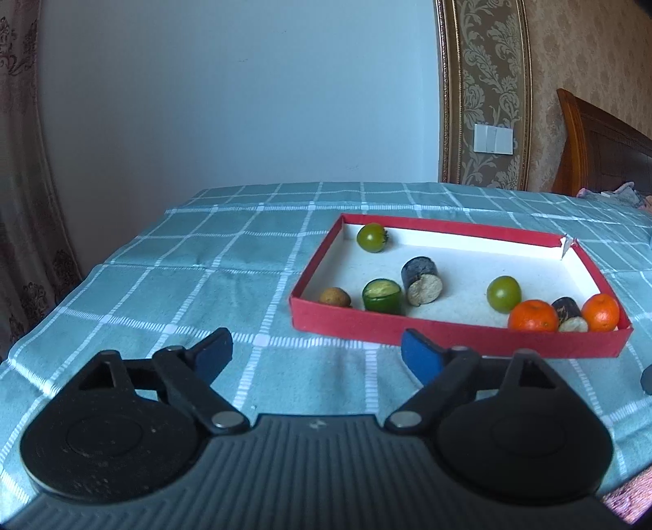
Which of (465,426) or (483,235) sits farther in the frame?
(483,235)

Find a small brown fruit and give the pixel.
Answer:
(334, 296)

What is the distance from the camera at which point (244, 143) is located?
0.792 m

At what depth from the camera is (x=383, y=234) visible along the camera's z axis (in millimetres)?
344

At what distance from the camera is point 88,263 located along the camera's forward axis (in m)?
0.846

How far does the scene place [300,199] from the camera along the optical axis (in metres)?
0.575

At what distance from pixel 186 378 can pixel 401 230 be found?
335 mm

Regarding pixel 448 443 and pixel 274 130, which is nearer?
pixel 448 443

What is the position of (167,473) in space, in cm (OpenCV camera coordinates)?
(-2.8, 4.0, 4.1)

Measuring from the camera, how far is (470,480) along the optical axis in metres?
0.039

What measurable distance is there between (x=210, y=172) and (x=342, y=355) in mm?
745

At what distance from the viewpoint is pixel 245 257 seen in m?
0.371

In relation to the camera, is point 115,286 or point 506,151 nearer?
point 115,286

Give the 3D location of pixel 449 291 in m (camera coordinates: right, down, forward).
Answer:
(0.132, 0.032, 0.281)

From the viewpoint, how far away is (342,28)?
667 millimetres

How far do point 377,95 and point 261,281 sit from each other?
0.703m

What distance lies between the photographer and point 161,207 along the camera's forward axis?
0.829 m

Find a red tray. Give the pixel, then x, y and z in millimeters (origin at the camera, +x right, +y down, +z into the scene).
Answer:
[448, 338], at (96, 59, 204)

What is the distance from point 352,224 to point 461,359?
30.9 cm
